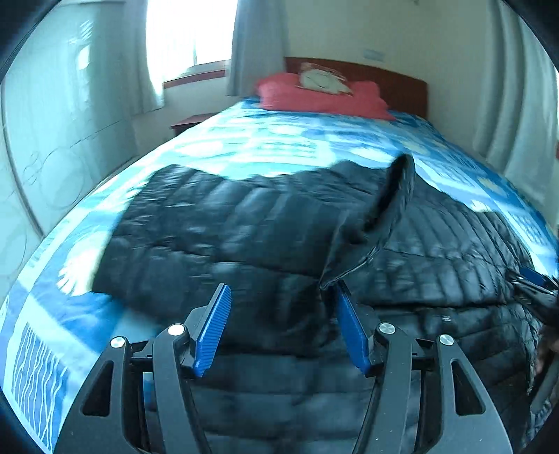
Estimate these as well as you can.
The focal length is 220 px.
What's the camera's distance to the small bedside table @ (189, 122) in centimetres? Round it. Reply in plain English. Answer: The small bedside table @ (189, 122) lies at roughly 132 cm from the camera.
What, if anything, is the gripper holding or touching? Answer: The gripper is touching or pinching part of a dark quilted jacket.
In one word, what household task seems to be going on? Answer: Folding
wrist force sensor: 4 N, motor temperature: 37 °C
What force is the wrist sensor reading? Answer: The wrist force sensor reads 4 N.
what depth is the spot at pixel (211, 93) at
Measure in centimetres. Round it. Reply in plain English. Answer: Measured from the camera, the spot at pixel (211, 93) is 137 cm away.
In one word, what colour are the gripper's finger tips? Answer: Blue
